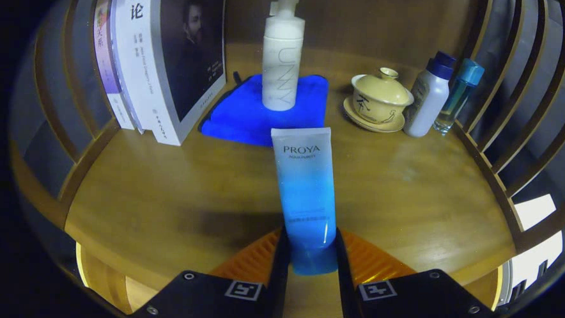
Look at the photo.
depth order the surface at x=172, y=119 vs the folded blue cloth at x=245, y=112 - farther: the folded blue cloth at x=245, y=112
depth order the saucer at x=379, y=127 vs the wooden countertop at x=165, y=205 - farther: the saucer
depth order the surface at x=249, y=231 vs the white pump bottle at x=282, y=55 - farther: the white pump bottle at x=282, y=55
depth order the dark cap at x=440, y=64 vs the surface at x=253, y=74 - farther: the surface at x=253, y=74
